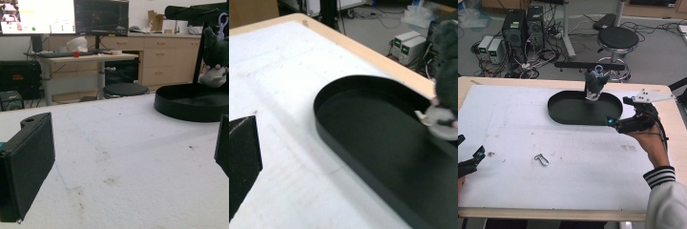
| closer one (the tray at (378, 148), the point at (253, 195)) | point at (253, 195) |
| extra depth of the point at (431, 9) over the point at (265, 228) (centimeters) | 233 |
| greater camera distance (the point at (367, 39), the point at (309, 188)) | point at (367, 39) |
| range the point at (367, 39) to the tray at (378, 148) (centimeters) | 196 |
